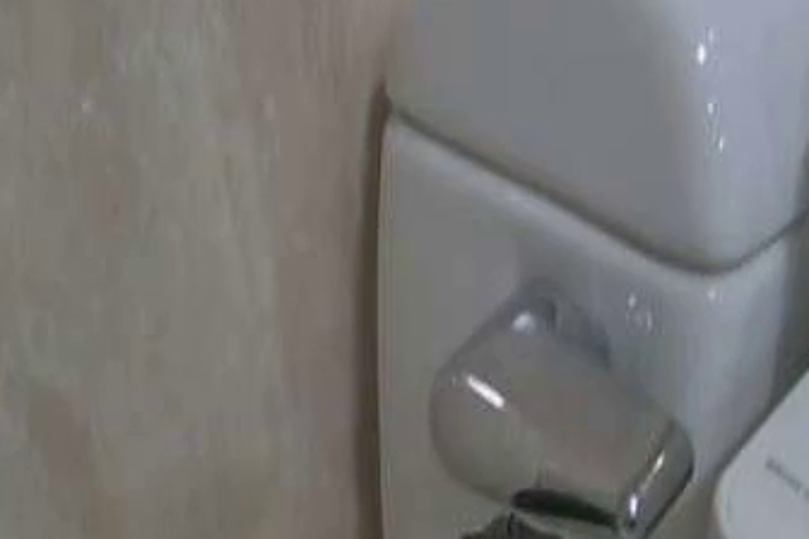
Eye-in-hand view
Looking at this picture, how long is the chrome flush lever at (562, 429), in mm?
roughly 73 mm
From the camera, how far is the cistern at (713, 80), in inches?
roughly 8.2 in
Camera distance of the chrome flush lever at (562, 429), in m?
roughly 0.215 m
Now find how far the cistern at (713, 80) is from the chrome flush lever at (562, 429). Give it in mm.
roughly 82 mm
